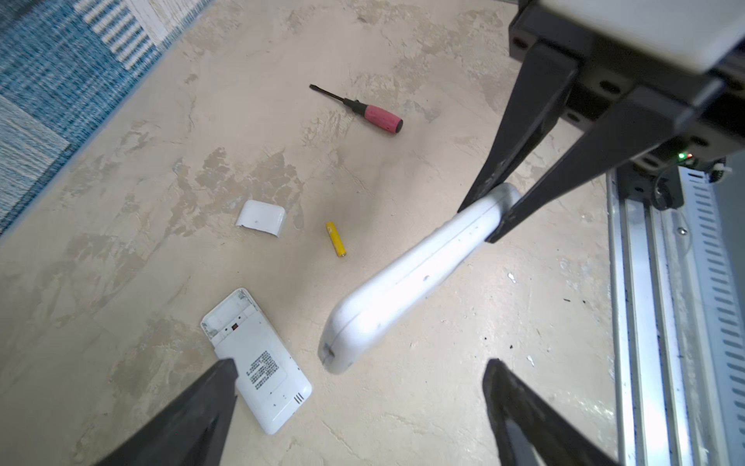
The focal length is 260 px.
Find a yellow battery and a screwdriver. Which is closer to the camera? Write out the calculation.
Yellow battery: pixel (330, 224), depth ≈ 31.6 cm
Screwdriver: pixel (376, 115), depth ≈ 36.9 cm
Compare the depths: 31.6 < 36.9
Closer to the camera: yellow battery
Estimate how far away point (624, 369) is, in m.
0.268
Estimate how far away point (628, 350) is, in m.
0.275
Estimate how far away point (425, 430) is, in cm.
24.7
